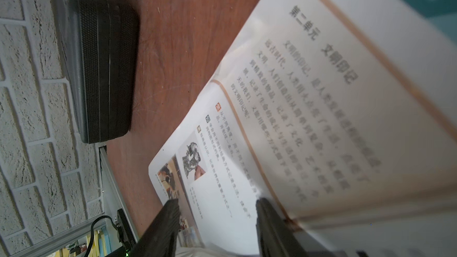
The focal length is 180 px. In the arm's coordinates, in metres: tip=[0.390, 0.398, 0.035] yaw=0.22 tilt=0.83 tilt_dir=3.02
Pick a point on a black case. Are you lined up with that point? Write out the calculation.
Black case: pixel (103, 65)
Going straight down, the gripper lands at: (248, 189)
Gap right in the image ≈ -0.184 m
Gap up in the image ≈ 0.074 m
Image right, in the arm's axes = (cos(yaw), sin(yaw)) = (cos(0.22), sin(0.22)) = (0.976, 0.218)
Image up, in the arm's axes = (-sin(yaw), cos(yaw)) = (-0.218, 0.976)
Move = gap right · image right + gap up · image up = -0.184 · (0.976, 0.218) + 0.074 · (-0.218, 0.976) = (-0.196, 0.032) m
New position = tip + move = (0.390, 0.398) + (-0.196, 0.032) = (0.194, 0.430) m
Length of the move = √((-0.196)² + 0.032²) = 0.199 m
Lined up (within 0.02 m)? 0.199 ≥ 0.02, so no
